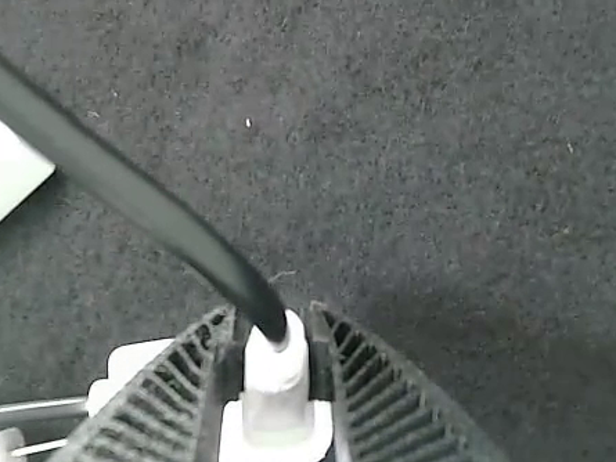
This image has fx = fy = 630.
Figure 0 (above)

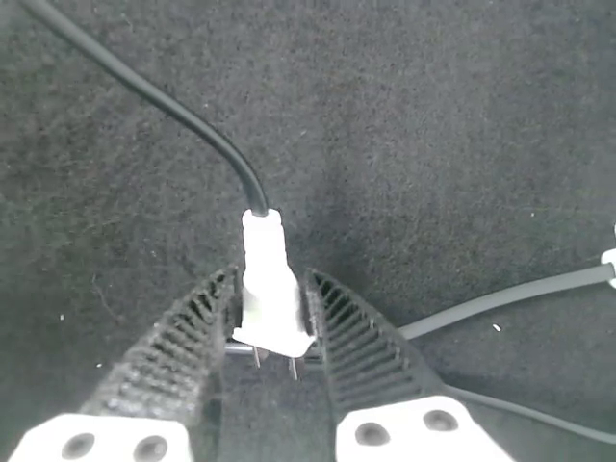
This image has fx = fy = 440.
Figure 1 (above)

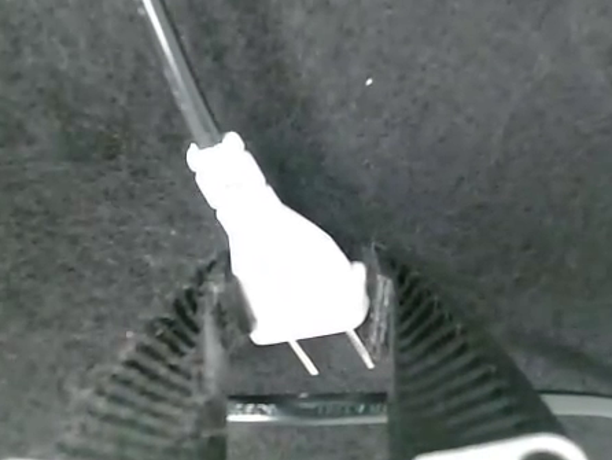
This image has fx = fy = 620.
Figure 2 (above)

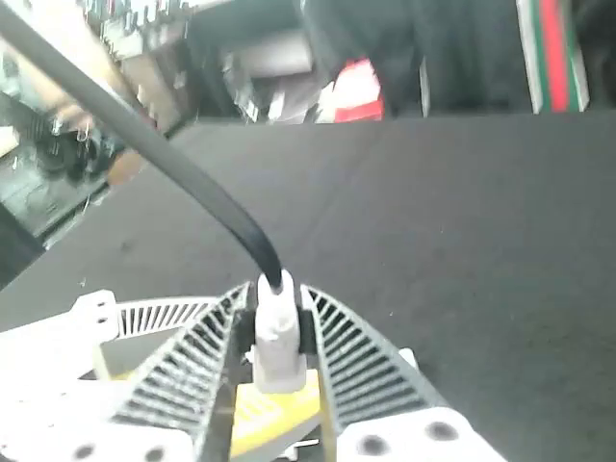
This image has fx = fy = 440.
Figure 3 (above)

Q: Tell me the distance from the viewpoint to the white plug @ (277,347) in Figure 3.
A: 11.4cm
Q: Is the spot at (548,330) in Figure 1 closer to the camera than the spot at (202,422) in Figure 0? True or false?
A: false
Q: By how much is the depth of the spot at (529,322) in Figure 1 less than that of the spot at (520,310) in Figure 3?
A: 13.2cm
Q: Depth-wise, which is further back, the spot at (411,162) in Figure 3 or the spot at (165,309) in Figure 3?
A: the spot at (411,162) in Figure 3
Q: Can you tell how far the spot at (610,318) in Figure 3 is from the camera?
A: 24.7cm
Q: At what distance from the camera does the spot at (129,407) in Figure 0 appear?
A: 9.7cm
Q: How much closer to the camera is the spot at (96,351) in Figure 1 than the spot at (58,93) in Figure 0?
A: 2.3cm
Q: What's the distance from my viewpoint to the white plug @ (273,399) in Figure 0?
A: 11.6cm
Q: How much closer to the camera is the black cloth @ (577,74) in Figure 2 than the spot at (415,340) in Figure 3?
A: 17.2cm
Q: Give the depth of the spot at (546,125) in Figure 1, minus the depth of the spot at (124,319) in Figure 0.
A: -2.5cm
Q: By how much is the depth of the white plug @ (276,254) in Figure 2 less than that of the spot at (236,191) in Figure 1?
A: 2.8cm
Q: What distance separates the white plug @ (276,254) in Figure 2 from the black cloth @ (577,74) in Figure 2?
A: 6.3cm
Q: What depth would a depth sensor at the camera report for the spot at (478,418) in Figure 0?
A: 14.5cm
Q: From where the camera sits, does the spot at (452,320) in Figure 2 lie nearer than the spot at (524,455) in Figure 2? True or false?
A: false
